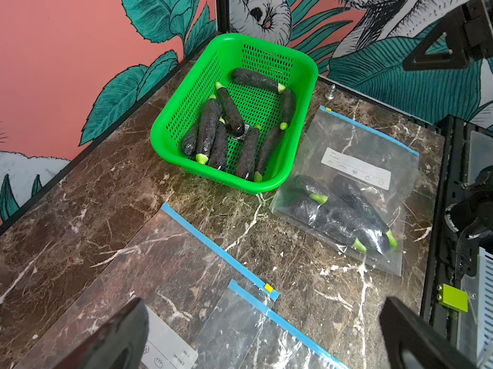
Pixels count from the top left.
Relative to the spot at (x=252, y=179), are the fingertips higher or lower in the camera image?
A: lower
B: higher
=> A
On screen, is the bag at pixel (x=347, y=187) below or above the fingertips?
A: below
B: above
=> B
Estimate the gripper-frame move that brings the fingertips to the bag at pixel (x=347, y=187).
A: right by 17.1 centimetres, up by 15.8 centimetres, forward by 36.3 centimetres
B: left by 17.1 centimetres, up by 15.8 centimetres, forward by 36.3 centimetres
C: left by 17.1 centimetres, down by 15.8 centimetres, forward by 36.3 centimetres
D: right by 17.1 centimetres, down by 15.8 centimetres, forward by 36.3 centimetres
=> D
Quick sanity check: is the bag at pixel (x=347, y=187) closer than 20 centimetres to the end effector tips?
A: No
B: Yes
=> A
